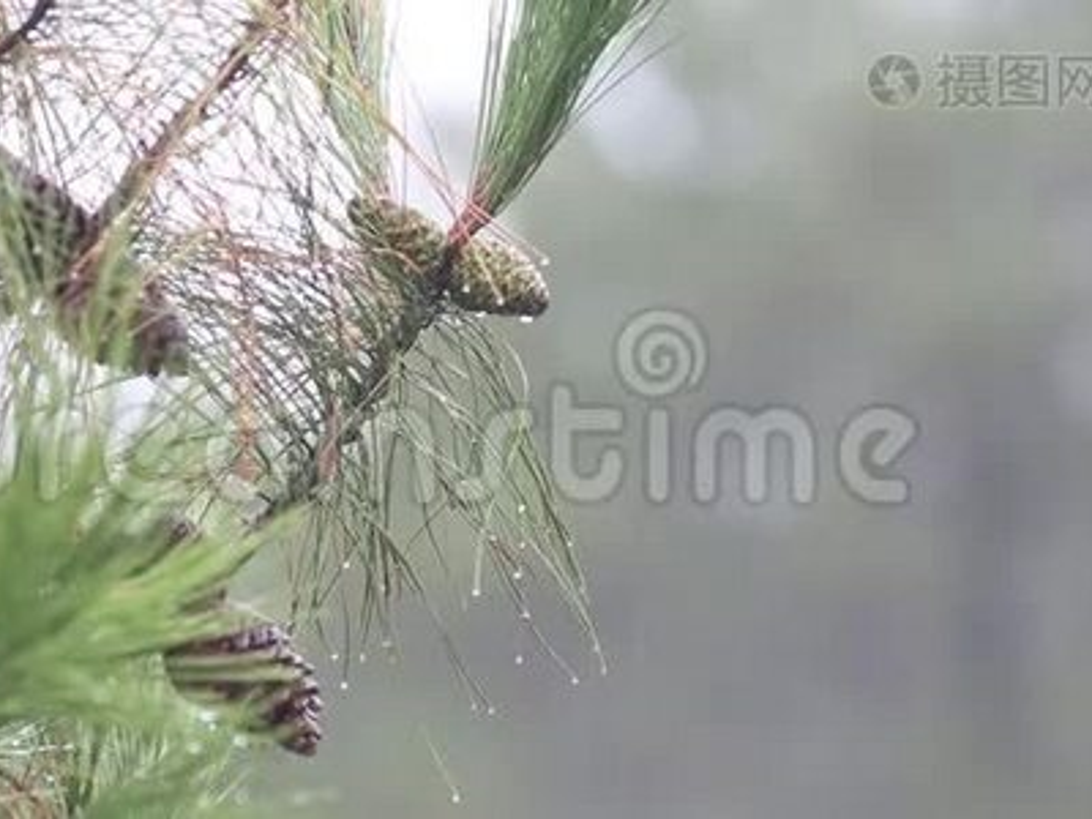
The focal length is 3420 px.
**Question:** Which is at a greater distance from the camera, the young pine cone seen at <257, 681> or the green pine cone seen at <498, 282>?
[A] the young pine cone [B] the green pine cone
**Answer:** [B] the green pine cone

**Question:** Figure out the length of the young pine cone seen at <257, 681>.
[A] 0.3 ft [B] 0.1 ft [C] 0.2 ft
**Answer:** [C] 0.2 ft

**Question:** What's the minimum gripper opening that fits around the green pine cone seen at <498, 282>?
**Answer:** 0.1 ft

